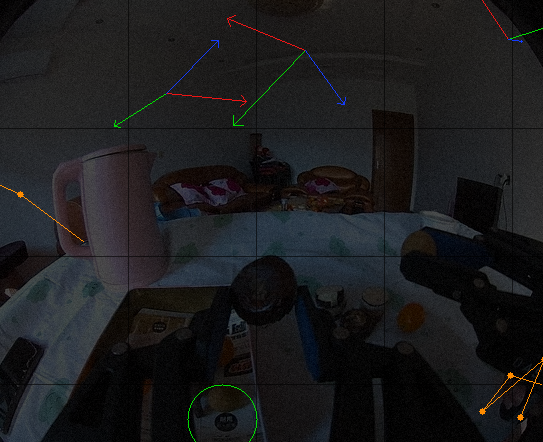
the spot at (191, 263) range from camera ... 0.4 metres
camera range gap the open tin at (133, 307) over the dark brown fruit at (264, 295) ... 0.1 metres
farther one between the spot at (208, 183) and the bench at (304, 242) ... The spot at (208, 183)
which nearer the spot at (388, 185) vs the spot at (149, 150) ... The spot at (149, 150)
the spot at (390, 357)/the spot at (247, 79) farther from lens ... The spot at (247, 79)
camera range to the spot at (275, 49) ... 2.9 metres
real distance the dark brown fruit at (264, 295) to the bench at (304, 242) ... 0.4 metres
